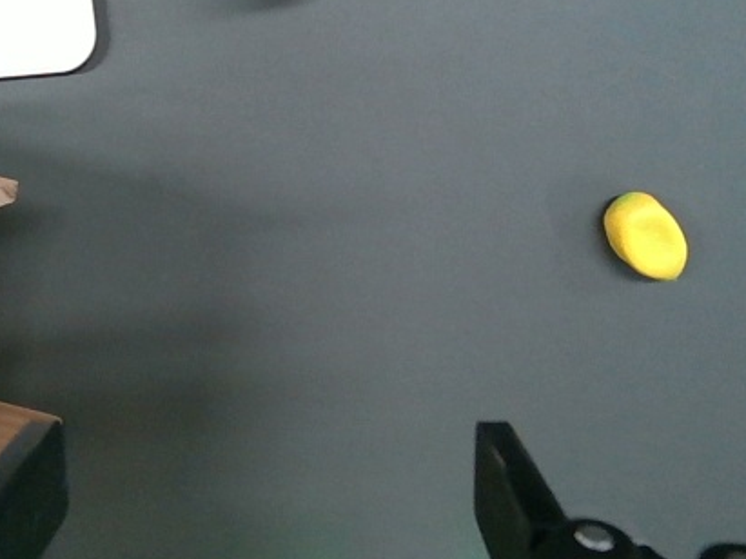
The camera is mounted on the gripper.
### Horizontal centring check: should the yellow fruit at (x=645, y=235) move left or right, with the camera held still?
left

### width of the yellow fruit at (x=645, y=235) more than 0.03 metres? Return a boolean.
true

